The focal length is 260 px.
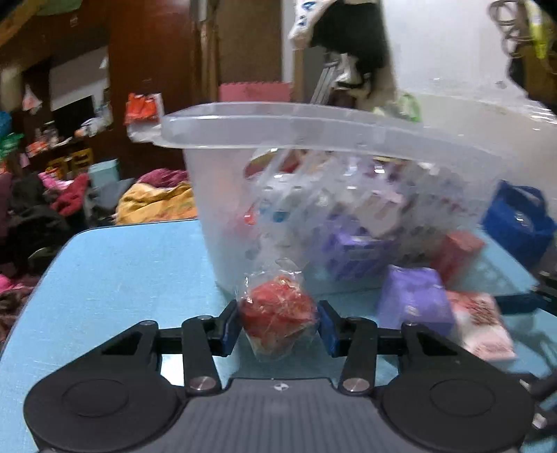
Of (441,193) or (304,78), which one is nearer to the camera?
(441,193)

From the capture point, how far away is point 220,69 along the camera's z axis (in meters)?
2.106

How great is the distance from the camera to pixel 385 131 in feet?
0.394

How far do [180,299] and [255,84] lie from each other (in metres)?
2.629

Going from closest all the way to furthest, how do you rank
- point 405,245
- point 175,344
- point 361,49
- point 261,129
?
point 175,344
point 261,129
point 405,245
point 361,49

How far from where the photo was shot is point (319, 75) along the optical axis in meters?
2.095

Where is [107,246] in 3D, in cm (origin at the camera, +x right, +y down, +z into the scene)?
(-19.0, -0.2, 24.1)

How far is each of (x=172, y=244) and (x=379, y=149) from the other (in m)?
0.210

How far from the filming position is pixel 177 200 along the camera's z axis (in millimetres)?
943

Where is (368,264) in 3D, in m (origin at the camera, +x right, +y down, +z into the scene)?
(0.068, 0.013, 0.192)

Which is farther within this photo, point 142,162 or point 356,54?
point 142,162

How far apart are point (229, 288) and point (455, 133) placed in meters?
0.923

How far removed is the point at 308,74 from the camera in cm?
220.1

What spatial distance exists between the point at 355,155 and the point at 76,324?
0.230 meters

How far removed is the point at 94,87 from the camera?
181.0cm

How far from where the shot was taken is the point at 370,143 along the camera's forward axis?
4.85 inches

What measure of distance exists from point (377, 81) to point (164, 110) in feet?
5.575

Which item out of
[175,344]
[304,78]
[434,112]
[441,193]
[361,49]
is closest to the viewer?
[175,344]

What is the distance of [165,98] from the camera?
178.2 centimetres

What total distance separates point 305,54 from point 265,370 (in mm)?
2833

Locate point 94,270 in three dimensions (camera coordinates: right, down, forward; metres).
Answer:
(-0.181, 0.022, 0.207)

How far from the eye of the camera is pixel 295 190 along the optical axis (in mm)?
144

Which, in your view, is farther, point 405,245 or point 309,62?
point 309,62
